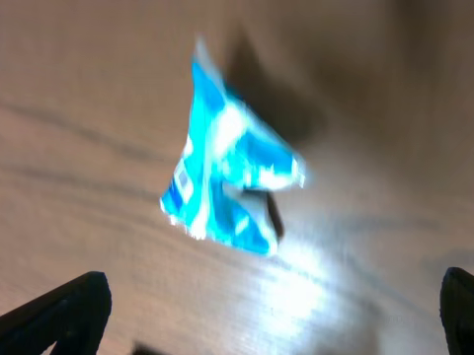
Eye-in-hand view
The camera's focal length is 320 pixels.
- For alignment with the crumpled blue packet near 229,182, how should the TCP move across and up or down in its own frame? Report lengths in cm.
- 2.1 cm left; 3.0 cm down
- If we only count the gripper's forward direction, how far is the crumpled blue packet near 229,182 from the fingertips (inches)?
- about 5.1 in
